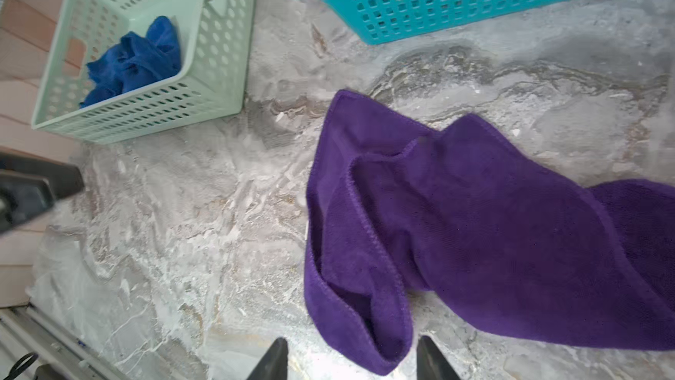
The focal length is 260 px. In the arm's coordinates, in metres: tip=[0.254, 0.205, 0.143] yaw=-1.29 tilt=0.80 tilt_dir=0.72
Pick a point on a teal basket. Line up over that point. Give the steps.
Teal basket: at (390, 9)
Going straight down, the gripper lands at: (403, 313)
Offset right in the picture: about 0.004 m
Offset up in the picture: about 0.226 m
Picture right, in the arm's axes = (cos(yaw), sin(yaw)) = (cos(-1.29), sin(-1.29)) = (0.277, -0.961)
Picture up, in the arm's axes = (-sin(yaw), cos(yaw)) = (0.961, 0.277)
Move = offset right * picture right + offset up * picture up = 0.004 * (0.277, -0.961) + 0.226 * (0.961, 0.277) = (0.218, 0.059) m
Goal = tip + move = (0.254, 0.205) + (0.218, 0.059) = (0.472, 0.264) m
Length of the move = sqrt(0.218^2 + 0.059^2) = 0.226 m
Lined up before the move (within 0.02 m)? 0.226 >= 0.02, so no
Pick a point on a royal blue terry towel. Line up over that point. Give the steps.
Royal blue terry towel: at (139, 61)
Going straight down, the gripper lands at: (403, 313)
Offset right in the picture: about -0.319 m
Offset up in the picture: about 0.272 m
Picture right, in the arm's axes = (cos(yaw), sin(yaw)) = (cos(-1.29), sin(-1.29)) = (0.277, -0.961)
Picture up, in the arm's axes = (-sin(yaw), cos(yaw)) = (0.961, 0.277)
Move = offset right * picture right + offset up * picture up = -0.319 * (0.277, -0.961) + 0.272 * (0.961, 0.277) = (0.173, 0.382) m
Goal = tip + move = (0.254, 0.205) + (0.173, 0.382) = (0.427, 0.587) m
Length of the move = sqrt(0.173^2 + 0.382^2) = 0.419 m
Lined up before the move (within 0.02 m)? 0.419 >= 0.02, so no
